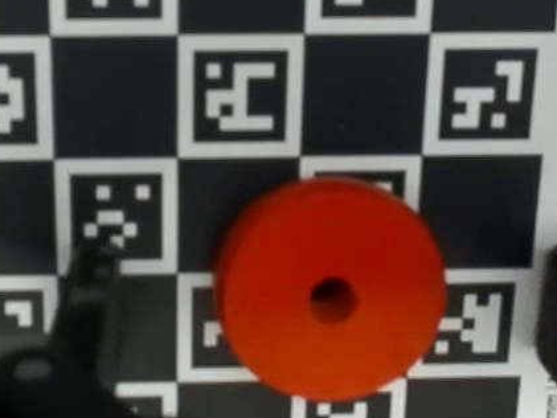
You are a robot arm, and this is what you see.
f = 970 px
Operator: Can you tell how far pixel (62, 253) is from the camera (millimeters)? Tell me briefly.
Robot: I'd estimate 158 mm.
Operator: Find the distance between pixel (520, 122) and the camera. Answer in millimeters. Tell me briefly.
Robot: That's 163 mm.
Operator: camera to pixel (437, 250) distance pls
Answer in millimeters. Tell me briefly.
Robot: Depth: 158 mm.
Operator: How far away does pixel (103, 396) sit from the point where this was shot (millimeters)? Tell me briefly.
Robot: Looks like 112 mm.
